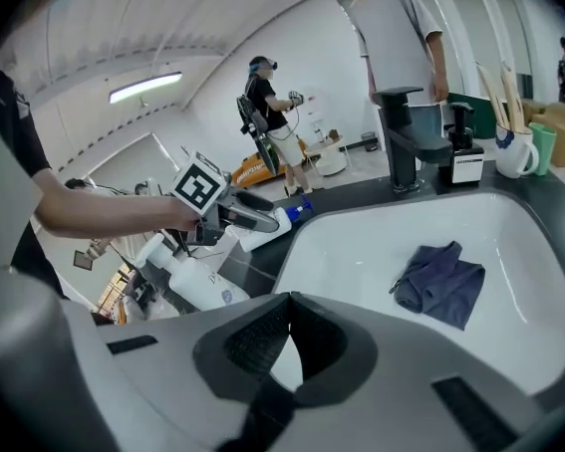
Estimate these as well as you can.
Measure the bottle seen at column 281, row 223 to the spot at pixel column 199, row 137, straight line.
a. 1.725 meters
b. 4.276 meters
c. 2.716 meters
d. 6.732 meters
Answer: b
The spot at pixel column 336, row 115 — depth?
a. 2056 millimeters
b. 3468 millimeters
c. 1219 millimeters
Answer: a
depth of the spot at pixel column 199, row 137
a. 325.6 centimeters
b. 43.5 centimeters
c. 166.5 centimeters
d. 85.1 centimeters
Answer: a
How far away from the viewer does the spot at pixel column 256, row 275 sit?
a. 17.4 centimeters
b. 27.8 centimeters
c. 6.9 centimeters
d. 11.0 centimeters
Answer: b
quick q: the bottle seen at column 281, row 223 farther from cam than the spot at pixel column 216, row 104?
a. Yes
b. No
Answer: b
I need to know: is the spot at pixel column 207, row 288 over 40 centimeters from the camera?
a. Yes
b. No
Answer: b
